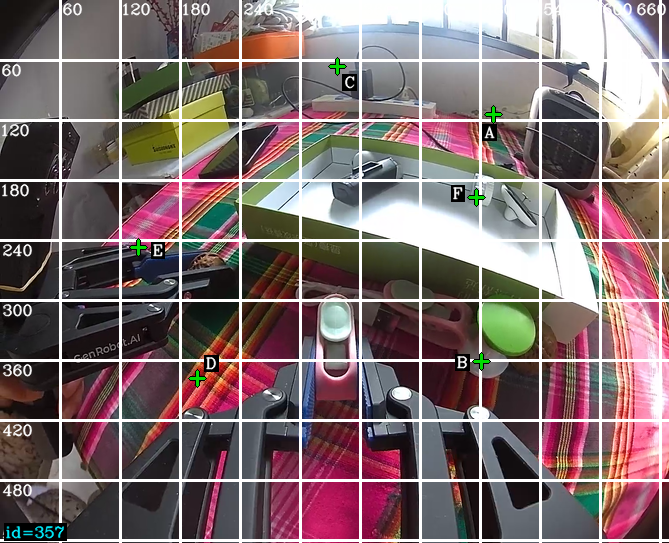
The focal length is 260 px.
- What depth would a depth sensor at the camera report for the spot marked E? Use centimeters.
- 21.1 centimetres from the camera.
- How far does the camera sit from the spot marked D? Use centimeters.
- Looks like 12.3 centimetres.
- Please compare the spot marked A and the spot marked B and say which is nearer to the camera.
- The closer one is the spot marked B.
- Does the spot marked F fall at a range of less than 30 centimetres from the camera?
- yep
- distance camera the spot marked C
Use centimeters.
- Maybe 49.5 centimetres.
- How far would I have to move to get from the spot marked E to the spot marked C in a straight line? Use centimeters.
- Somewhere around 62.9 centimetres.
